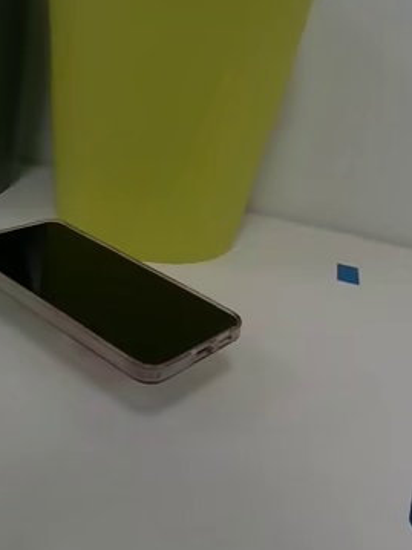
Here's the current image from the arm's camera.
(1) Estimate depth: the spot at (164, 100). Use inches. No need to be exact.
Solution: Its depth is about 16 in.
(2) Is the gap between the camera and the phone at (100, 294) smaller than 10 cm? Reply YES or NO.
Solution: NO
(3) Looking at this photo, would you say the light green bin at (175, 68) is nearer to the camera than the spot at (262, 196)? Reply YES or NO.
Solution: YES
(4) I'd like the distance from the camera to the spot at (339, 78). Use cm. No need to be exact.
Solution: It's about 56 cm away.
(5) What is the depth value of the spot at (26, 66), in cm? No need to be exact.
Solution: 55 cm or so.
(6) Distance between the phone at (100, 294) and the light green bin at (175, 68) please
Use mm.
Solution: I get 166 mm.
